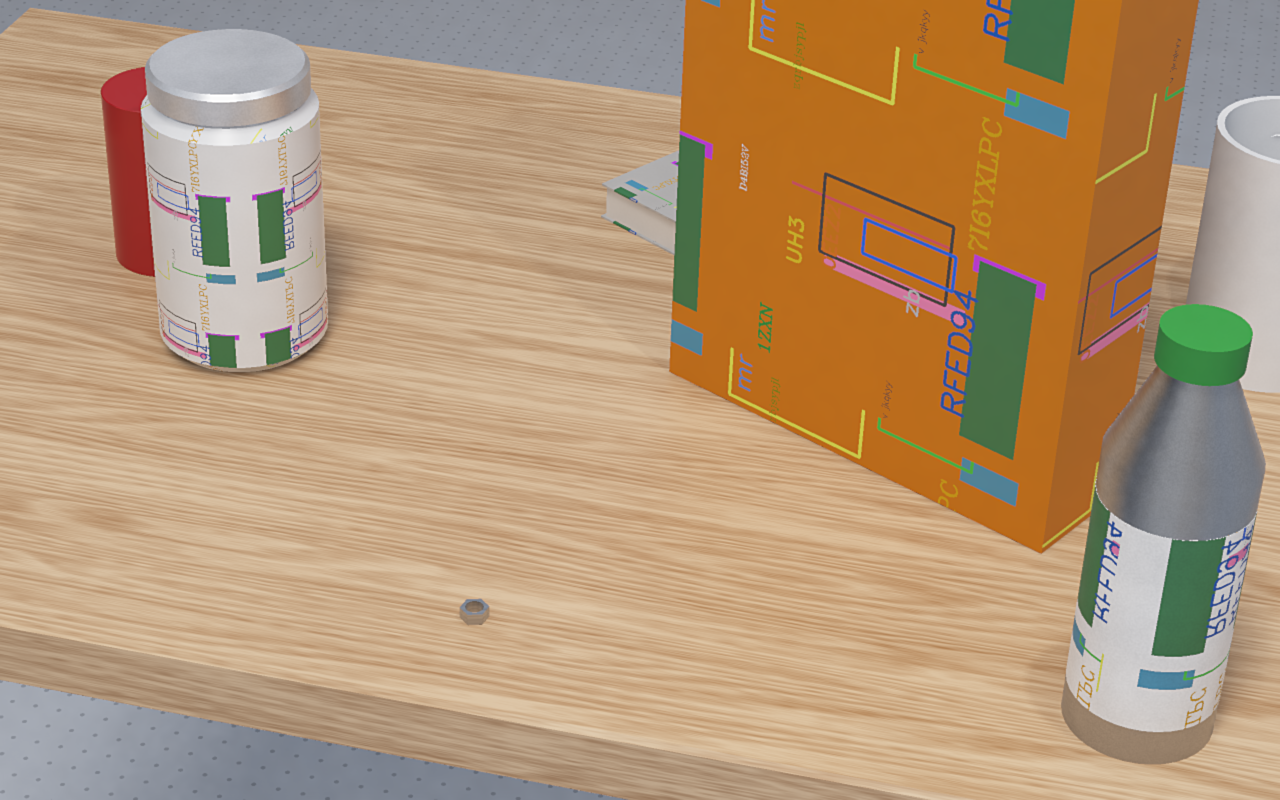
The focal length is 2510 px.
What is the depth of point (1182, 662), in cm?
85.7
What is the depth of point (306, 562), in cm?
96.6
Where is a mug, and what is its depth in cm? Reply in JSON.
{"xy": [1244, 232], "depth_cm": 105.7}
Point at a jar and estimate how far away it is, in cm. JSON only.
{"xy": [235, 199], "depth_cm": 102.6}
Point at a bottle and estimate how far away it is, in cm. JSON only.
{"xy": [1167, 547], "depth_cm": 83.2}
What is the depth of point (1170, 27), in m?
0.893
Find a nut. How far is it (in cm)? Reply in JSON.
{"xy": [474, 611], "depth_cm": 94.3}
